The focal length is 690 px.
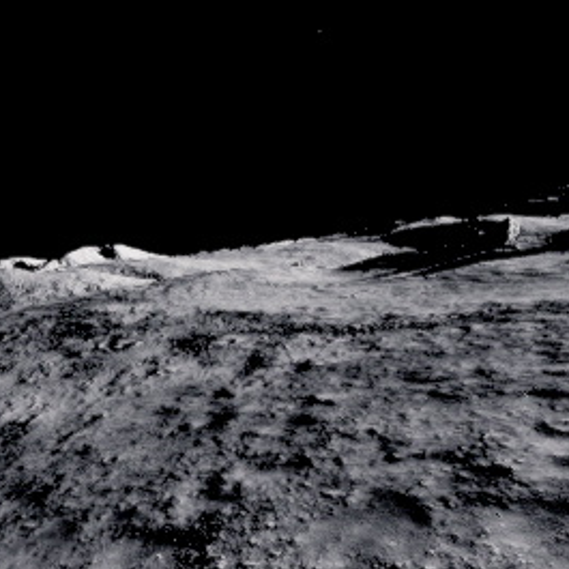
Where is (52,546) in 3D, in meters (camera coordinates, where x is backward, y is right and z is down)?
(-8.10, -2.60, 3.06)

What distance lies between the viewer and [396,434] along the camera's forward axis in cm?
933

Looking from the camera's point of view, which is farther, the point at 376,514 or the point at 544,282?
the point at 544,282

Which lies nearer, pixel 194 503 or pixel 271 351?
pixel 194 503

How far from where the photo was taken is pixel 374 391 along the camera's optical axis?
40.4ft

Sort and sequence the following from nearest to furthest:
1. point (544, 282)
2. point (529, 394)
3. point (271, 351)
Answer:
1. point (529, 394)
2. point (271, 351)
3. point (544, 282)

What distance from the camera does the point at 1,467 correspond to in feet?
42.8

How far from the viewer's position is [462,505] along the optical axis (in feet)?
21.1

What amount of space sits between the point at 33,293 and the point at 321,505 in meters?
52.6

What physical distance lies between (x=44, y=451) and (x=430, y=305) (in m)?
16.2

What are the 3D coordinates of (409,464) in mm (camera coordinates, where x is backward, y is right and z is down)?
(-7977, 1528, 2208)

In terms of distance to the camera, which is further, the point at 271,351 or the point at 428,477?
the point at 271,351

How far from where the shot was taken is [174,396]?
52.4 ft

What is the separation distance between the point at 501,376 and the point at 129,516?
645cm

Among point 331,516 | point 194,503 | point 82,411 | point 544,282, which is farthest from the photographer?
point 544,282

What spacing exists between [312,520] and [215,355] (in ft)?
46.7

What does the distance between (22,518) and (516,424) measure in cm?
674

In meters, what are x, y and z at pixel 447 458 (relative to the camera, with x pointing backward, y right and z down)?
(-7.89, 1.98, 2.12)

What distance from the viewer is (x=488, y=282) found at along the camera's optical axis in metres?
32.5

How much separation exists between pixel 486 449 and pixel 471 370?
15.3 feet

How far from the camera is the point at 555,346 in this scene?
13.2 meters

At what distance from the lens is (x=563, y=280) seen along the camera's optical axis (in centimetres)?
2799

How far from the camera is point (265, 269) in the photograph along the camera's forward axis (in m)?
51.0
